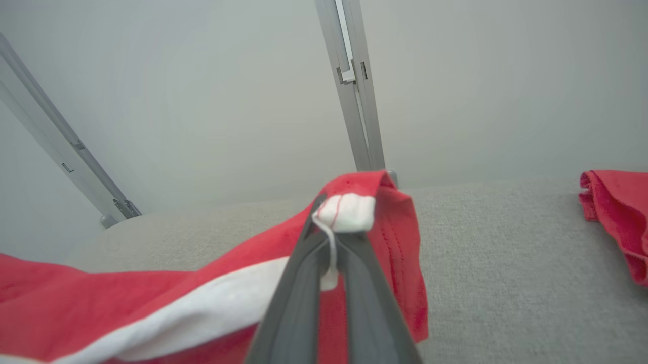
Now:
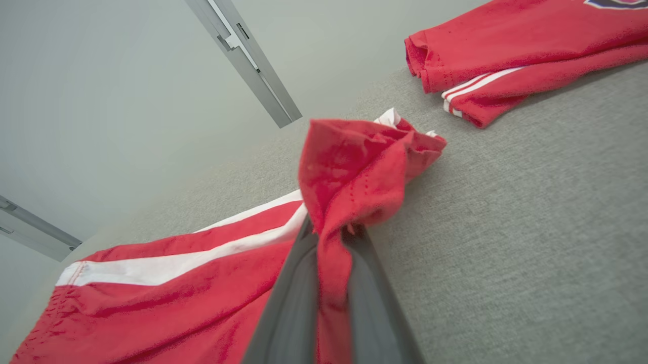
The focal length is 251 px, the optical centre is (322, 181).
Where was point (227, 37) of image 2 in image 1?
[345, 71]
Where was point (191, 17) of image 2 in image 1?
[319, 42]
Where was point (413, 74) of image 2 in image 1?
[593, 221]
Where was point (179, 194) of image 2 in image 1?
[254, 230]
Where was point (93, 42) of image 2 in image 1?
[217, 34]
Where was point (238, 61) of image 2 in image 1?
[346, 98]
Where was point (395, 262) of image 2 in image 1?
out of view
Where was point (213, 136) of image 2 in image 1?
[289, 155]
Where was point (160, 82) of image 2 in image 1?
[262, 90]
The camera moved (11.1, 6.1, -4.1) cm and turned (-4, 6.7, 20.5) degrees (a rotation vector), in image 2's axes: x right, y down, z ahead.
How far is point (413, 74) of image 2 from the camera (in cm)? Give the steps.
Match in image 1: (593, 221)
Lens distortion: too large to triangulate
Depth ≈ 29.0 cm
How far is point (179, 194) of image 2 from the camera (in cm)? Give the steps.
Match in image 1: (254, 230)
Lens distortion: small
With the camera's turn undone = (254, 230) rotated by (4, -6.7, -20.5) degrees = (242, 240)
Parallax in x = 242 − 179 = 63 px
Pixels from centre = 242 − 322 = -80 px
Depth = (focal length × move right − pixels from centre × move ahead) / parallax = (251 × 11.1 − (-80) × (-4.1)) / 63 = (2786.1 − 328) / 63 = 2458.1 / 63 = 39.0 cm
